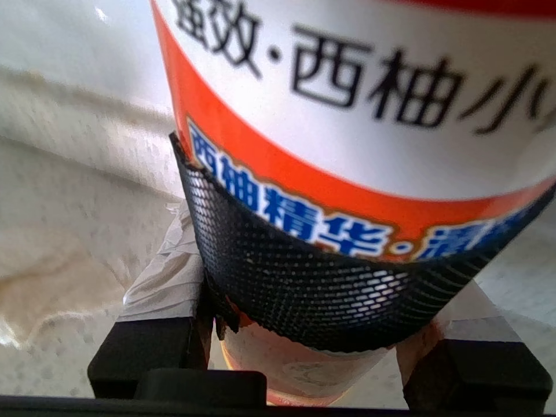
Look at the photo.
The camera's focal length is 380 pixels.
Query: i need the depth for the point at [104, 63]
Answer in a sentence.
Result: The depth of the point at [104, 63] is 0.161 m.
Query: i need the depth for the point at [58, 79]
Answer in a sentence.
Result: The depth of the point at [58, 79] is 0.176 m.
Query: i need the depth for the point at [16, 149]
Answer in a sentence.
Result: The depth of the point at [16, 149] is 0.206 m.
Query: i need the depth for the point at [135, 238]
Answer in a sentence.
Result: The depth of the point at [135, 238] is 0.178 m.
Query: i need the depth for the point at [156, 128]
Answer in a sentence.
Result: The depth of the point at [156, 128] is 0.167 m.
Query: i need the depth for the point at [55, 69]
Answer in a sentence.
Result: The depth of the point at [55, 69] is 0.172 m.
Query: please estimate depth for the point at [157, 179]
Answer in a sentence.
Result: The distance between the lens and the point at [157, 179] is 0.188 m.
